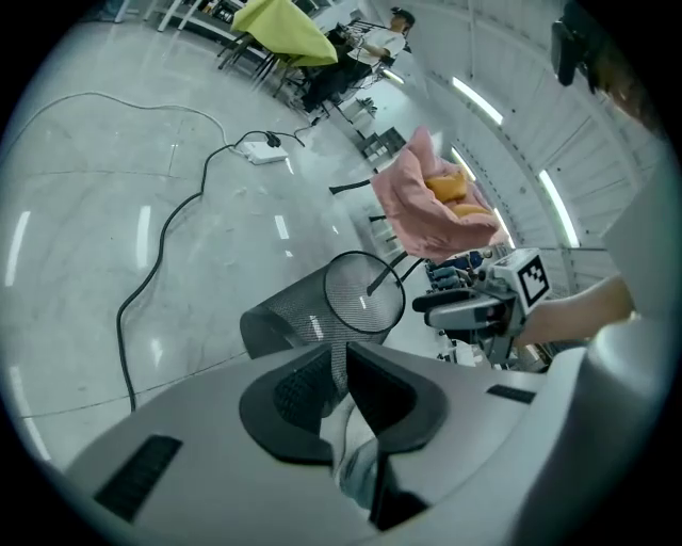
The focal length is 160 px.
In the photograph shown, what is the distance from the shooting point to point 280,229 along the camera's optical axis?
44.8 centimetres

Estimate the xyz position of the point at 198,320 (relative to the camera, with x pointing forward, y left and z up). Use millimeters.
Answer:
(207, 231, -87)

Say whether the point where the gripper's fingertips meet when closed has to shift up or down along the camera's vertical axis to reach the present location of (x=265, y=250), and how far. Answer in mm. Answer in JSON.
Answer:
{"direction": "up", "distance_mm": 98}

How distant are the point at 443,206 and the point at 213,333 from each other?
2.517 ft

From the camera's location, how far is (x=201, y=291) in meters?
0.229

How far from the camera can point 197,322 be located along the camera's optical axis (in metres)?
0.205

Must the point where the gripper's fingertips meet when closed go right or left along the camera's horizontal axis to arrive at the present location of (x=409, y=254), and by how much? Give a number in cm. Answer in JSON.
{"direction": "right", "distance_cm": 28.9}

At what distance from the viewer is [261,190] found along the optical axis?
17.40 inches

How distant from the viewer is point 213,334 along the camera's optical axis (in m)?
0.218

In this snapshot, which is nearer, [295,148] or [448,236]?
[448,236]

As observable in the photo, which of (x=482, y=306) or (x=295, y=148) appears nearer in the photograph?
(x=482, y=306)

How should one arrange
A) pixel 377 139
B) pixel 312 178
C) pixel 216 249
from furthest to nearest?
1. pixel 377 139
2. pixel 312 178
3. pixel 216 249

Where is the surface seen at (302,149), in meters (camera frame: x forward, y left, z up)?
(0.832, 0.226, 0.716)

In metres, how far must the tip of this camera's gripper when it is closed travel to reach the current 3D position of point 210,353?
0.250

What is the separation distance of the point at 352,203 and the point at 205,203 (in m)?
0.955

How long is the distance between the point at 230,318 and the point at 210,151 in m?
0.464

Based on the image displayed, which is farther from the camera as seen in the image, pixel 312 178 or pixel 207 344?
pixel 312 178

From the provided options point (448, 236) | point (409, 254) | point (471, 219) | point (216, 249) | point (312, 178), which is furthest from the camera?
point (312, 178)

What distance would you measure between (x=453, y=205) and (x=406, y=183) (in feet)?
1.679

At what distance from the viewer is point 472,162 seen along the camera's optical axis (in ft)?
11.057

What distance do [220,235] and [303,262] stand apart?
23.5 centimetres

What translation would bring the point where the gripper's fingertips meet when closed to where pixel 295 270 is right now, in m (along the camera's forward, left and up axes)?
(0.322, 0.128, 0.047)

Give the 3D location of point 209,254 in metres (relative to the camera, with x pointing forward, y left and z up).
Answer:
(0.262, 0.253, 0.026)

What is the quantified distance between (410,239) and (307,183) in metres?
0.527

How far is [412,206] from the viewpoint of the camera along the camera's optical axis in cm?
58.8

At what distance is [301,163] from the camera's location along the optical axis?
0.732 meters

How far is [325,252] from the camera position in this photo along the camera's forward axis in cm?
58.3
